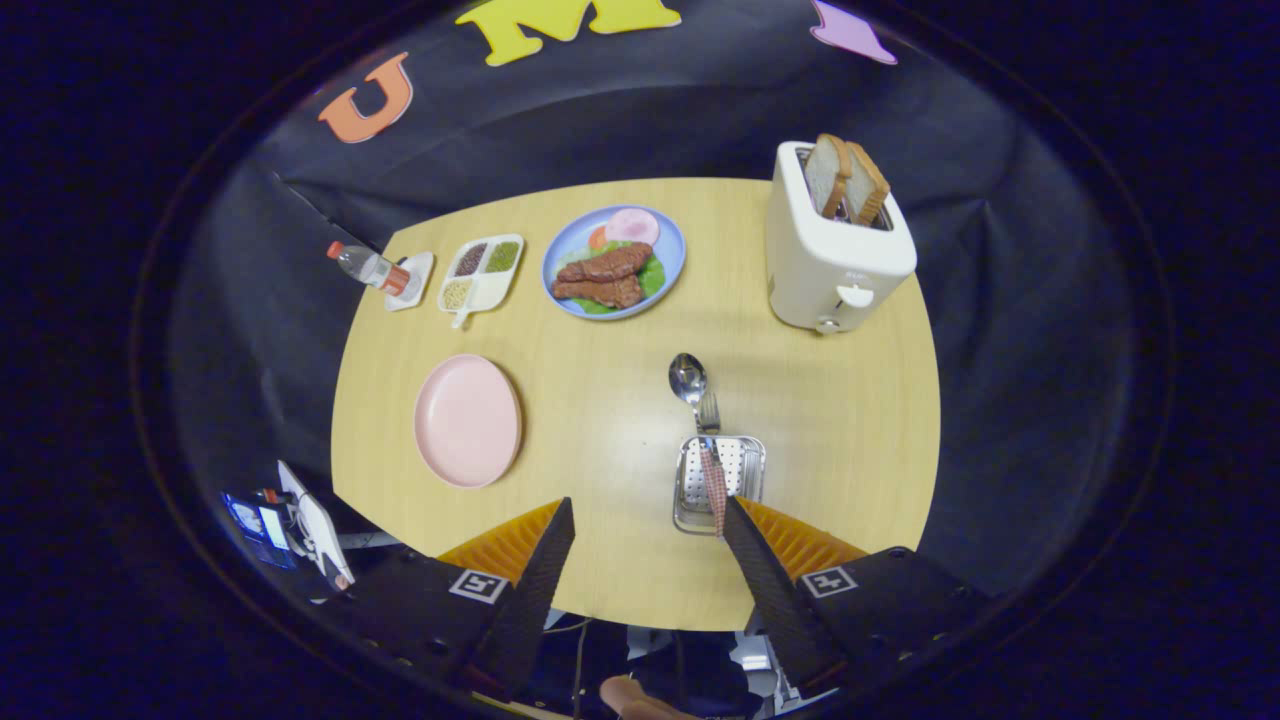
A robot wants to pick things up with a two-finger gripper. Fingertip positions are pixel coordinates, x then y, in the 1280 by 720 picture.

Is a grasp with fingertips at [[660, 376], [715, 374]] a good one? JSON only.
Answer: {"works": true}

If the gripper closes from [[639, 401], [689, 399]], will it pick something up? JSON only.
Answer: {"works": false, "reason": "slips"}

